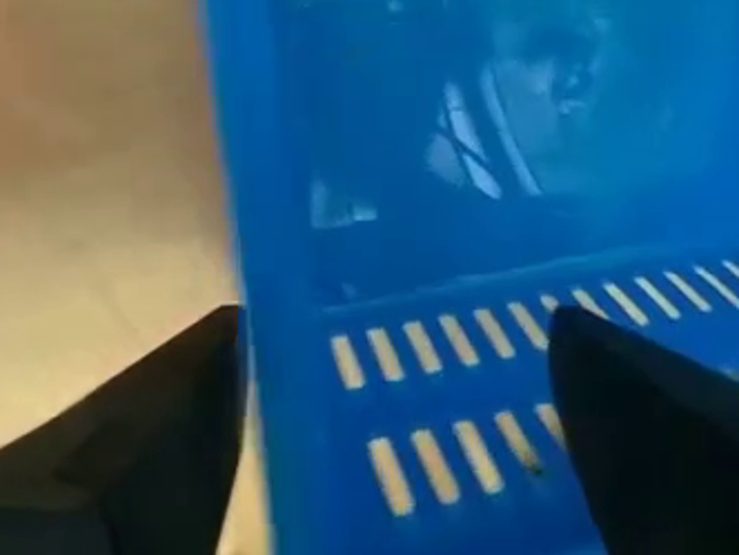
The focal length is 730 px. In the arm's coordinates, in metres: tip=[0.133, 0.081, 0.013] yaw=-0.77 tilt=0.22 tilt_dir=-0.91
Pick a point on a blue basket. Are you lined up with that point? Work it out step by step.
Blue basket: pixel (635, 47)
Going straight down, the gripper lands at: (341, 212)
Error right in the image ≈ 0.066 m
Error up in the image ≈ 0.032 m
Image right, in the arm's axes = (cos(yaw), sin(yaw)) = (cos(-0.77), sin(-0.77)) = (0.718, -0.696)
Image up, in the arm's axes = (-sin(yaw), cos(yaw)) = (0.696, 0.718)
Move = error right * image right + error up * image up = 0.066 * (0.718, -0.696) + 0.032 * (0.696, 0.718) = (0.070, -0.023) m
Target = tip + move = (0.133, 0.081) + (0.070, -0.023) = (0.203, 0.058) m
Length of the move = sqrt(0.070^2 + (-0.023)^2) = 0.074 m
Lined up (within 0.02 m)? 0.074 >= 0.02, so no
